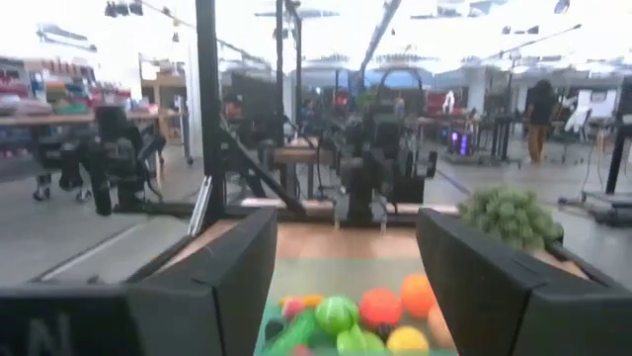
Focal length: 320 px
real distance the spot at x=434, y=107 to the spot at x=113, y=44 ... 5.00 metres
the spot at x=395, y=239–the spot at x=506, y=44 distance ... 5.36 metres
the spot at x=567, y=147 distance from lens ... 4.92 metres
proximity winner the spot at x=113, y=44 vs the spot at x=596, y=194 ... the spot at x=596, y=194
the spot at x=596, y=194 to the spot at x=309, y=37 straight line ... 3.89 metres
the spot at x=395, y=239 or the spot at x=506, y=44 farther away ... the spot at x=506, y=44
